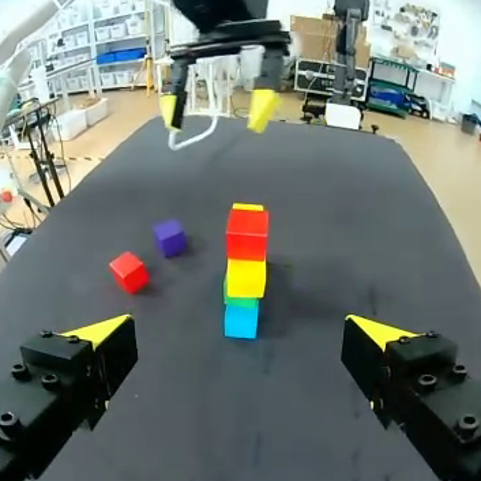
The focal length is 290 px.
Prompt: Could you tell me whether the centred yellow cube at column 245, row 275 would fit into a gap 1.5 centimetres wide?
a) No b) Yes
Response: a) No

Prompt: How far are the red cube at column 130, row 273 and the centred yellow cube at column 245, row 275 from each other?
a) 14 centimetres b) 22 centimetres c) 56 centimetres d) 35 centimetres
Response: a) 14 centimetres

